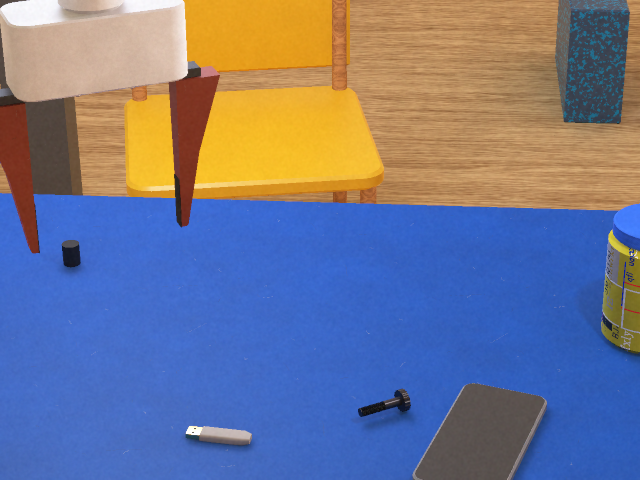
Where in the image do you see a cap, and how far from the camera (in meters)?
(71, 253), 1.573 meters

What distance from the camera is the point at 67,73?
948 millimetres

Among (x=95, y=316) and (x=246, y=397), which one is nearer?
(x=246, y=397)

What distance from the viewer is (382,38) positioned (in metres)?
4.61

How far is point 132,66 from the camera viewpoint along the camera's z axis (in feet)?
3.15

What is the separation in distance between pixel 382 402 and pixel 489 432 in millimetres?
95

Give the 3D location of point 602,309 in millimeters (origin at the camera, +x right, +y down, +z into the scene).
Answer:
(257, 63, 1444)

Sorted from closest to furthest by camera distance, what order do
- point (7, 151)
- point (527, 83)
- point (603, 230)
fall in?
point (7, 151) → point (603, 230) → point (527, 83)

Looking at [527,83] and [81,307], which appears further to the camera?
[527,83]

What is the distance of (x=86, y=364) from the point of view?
1416 mm

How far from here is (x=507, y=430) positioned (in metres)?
1.30

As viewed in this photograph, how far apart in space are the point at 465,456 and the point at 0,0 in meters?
2.03

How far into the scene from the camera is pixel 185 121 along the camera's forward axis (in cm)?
101.0

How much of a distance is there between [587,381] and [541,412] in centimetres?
7.7

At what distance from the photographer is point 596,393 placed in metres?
1.37

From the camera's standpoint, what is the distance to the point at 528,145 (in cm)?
392.1

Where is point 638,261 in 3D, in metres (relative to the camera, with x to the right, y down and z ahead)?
(0.276, 0.019, 1.377)

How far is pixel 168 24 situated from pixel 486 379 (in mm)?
551
